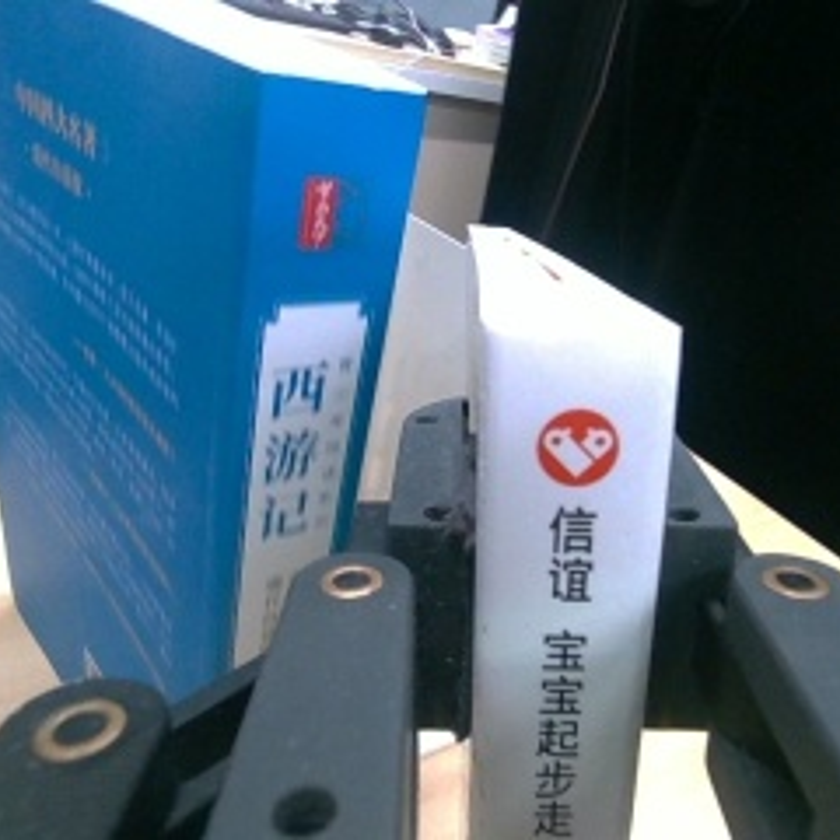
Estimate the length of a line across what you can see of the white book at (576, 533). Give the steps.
Real span: about 1.7 cm
Endpoints: (477, 533), (659, 533)
Span in pixels = 659 - 477 = 182 px
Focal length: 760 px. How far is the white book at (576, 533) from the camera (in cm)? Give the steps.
Distance from the camera = focal length * real span / span in pixels = 760 * 1.7 / 182 = 7.1 cm
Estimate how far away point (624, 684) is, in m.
0.077
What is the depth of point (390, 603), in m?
0.070
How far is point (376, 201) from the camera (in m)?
0.121
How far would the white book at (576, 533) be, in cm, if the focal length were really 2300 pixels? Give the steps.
Distance from the camera = focal length * real span / span in pixels = 2300 * 1.7 / 182 = 21.5 cm
